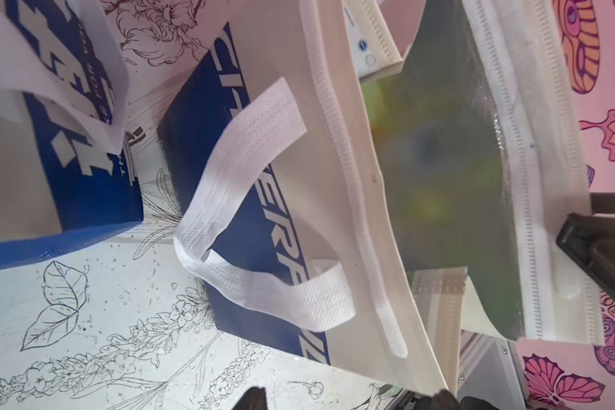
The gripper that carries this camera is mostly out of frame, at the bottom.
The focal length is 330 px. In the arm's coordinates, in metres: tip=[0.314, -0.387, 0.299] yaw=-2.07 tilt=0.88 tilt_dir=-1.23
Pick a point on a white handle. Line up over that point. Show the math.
White handle: pixel (313, 304)
Where the gripper would land: (166, 315)
Offset right in the picture ≈ 0.023 m
Offset up in the picture ≈ 0.023 m
Picture right, in the arm's axes = (cos(yaw), sin(yaw)) = (cos(-2.07), sin(-2.07)) = (-0.479, -0.878)
Picture up, in the arm's axes = (-sin(yaw), cos(yaw)) = (0.878, -0.479)
Move = offset right × picture right + offset up × picture up = 0.023 × (-0.479, -0.878) + 0.023 × (0.878, -0.479) = (0.009, -0.031) m
New position = tip + move = (0.314, -0.387) + (0.009, -0.031) = (0.323, -0.418) m
Distance to move = √(0.009² + (-0.031)²) = 0.032 m
Lined up before the move (within 0.02 m)? 0.032 ≥ 0.02, so no
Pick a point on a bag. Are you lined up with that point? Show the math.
Bag: pixel (300, 266)
Where the gripper would land: (166, 315)
Offset right in the picture ≈ 0.031 m
Offset up in the picture ≈ 0.041 m
Picture right, in the arm's axes = (cos(yaw), sin(yaw)) = (cos(-2.07), sin(-2.07)) = (-0.479, -0.878)
Picture up, in the arm's axes = (-sin(yaw), cos(yaw)) = (0.878, -0.479)
Move = offset right × picture right + offset up × picture up = 0.031 × (-0.479, -0.878) + 0.041 × (0.878, -0.479) = (0.021, -0.047) m
New position = tip + move = (0.314, -0.387) + (0.021, -0.047) = (0.335, -0.434) m
Distance to move = √(0.021² + (-0.047)²) = 0.051 m
Lined up (within 0.02 m)? 0.051 ≥ 0.02, so no
